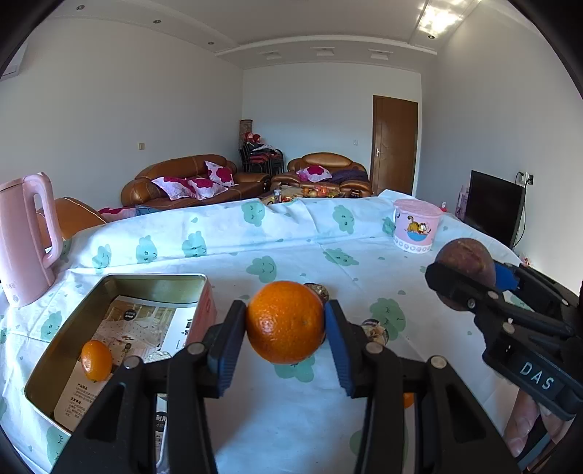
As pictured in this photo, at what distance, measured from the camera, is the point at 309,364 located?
180 mm

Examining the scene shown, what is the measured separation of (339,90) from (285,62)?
1.236 meters

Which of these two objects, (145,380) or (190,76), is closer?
(145,380)

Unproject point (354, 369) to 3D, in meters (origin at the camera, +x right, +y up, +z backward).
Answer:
(0.025, -0.043, -0.069)

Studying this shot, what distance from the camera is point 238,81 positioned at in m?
3.544

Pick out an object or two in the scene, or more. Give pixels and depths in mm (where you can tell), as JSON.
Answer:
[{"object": "pink kettle", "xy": [26, 237]}, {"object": "small orange", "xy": [96, 360]}, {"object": "open metal tin", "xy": [73, 328]}, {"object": "pink lidded tub", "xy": [415, 224], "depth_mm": 352}]

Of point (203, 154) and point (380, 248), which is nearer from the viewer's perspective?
point (380, 248)

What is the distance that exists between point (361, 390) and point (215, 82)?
4329mm

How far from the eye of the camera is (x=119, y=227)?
336mm

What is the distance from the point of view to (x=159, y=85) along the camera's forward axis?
1.960 metres

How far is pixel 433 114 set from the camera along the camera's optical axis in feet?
8.553

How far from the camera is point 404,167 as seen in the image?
358.9 centimetres

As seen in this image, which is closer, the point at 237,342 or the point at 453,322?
the point at 237,342

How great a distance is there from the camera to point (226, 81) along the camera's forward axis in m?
3.188

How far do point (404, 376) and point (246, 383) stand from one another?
0.138 m

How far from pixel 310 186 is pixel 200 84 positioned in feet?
8.114

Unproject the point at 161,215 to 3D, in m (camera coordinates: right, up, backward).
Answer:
(-0.232, 0.064, -0.370)

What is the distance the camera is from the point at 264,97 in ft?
12.192
